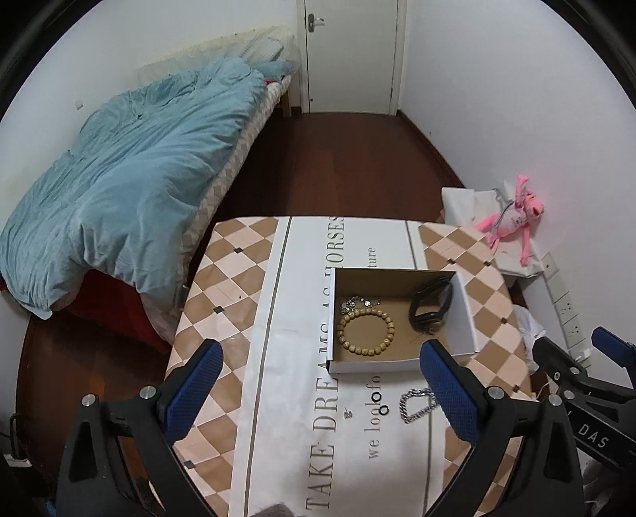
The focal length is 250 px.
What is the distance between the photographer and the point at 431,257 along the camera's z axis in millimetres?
407

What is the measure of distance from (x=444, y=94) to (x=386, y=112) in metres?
1.003

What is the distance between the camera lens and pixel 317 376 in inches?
11.74

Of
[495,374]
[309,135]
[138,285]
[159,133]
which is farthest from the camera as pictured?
[309,135]

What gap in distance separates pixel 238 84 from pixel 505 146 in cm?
126.1

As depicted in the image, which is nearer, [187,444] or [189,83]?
[187,444]

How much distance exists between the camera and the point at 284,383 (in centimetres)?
29.3

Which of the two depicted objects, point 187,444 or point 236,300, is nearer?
point 187,444

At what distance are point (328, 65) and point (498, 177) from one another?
1.757 metres

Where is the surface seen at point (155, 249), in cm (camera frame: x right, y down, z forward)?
(-27.3, -3.5, 34.1)

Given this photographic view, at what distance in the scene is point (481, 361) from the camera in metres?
0.292

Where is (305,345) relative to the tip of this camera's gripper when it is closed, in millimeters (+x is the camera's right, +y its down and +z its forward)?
(-19, 68, 194)

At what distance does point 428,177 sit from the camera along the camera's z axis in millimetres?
1359

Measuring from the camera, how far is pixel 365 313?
34.5 centimetres

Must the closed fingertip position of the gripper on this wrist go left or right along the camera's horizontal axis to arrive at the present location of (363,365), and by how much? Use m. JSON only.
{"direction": "right", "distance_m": 0.050}

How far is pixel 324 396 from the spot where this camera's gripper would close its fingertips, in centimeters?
19.7

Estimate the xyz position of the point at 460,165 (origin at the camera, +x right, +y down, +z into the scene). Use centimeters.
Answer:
(83.3, -61.5, 117.0)

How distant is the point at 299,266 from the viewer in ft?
1.319

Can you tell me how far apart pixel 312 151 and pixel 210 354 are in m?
1.656

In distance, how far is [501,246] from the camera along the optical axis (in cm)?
75.1

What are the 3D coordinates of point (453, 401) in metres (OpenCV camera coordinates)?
(0.051, 0.050, 0.073)

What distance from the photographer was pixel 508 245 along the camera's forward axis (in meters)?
0.746

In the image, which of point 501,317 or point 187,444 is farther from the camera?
point 501,317

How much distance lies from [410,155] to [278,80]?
42.16 inches

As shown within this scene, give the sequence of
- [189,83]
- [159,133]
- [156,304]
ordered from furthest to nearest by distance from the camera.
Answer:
1. [189,83]
2. [159,133]
3. [156,304]

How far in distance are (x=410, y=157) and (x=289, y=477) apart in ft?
5.860

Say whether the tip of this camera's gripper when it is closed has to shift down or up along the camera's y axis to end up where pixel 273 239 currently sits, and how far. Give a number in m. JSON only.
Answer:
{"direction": "up", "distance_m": 0.091}
